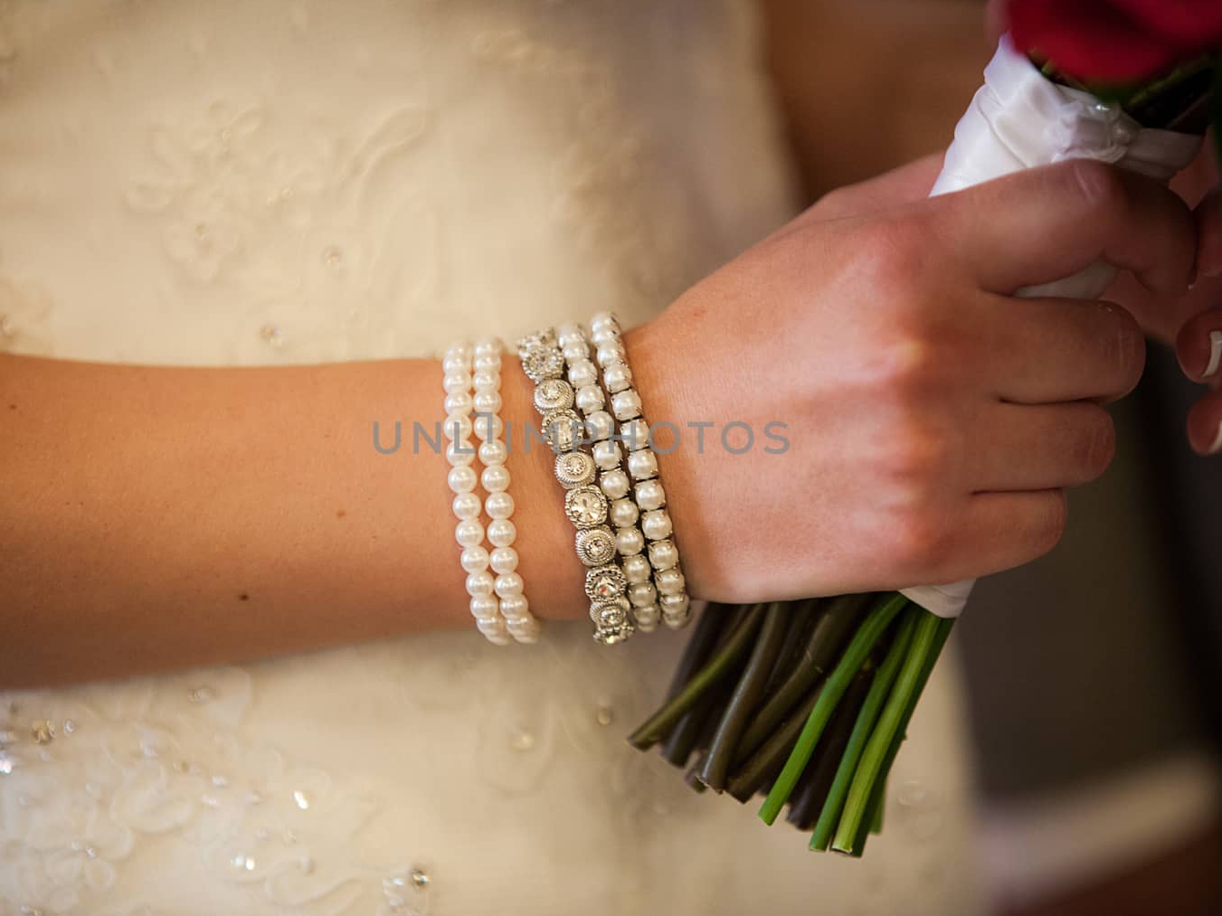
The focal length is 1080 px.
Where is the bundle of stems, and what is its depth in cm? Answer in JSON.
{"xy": [800, 706], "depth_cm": 20.9}
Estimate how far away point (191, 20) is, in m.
0.230
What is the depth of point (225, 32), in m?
0.231
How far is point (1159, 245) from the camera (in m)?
0.178
